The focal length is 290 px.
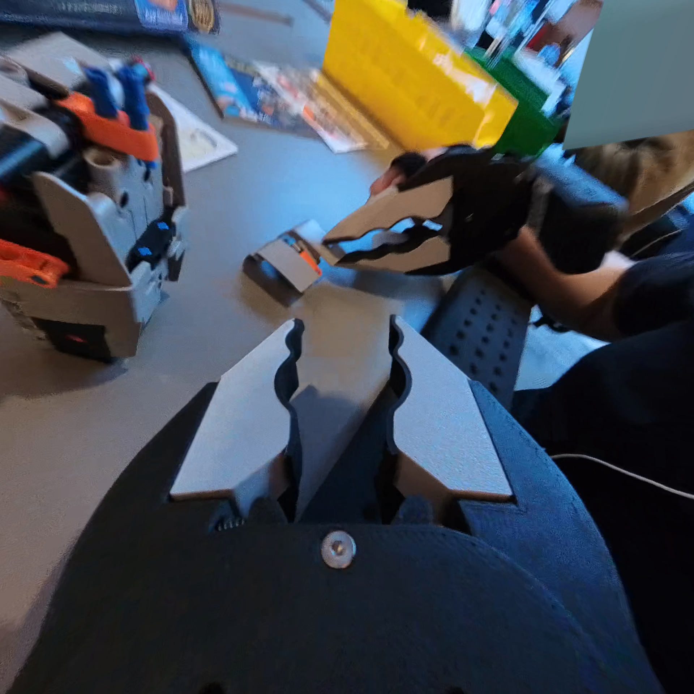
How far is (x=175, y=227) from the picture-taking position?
0.410 feet

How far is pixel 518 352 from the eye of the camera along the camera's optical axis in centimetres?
29.2

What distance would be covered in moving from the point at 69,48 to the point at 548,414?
353 mm

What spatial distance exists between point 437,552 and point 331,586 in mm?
18

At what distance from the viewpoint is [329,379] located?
0.672ft

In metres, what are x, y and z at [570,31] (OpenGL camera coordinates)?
(1.103, 1.554, -1.436)

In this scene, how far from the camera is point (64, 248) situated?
87 mm

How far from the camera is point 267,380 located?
3.71 inches

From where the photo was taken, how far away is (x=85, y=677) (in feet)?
0.12

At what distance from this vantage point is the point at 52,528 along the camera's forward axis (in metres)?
0.12

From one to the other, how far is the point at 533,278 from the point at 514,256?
3.7cm

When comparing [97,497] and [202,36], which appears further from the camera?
[202,36]

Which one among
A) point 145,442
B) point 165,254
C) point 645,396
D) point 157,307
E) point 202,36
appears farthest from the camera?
point 202,36

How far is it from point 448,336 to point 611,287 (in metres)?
0.24

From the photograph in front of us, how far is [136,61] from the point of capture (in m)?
0.10

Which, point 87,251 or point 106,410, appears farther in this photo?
point 106,410

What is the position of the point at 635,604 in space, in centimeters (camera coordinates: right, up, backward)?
(15.5, -13.8, -15.6)
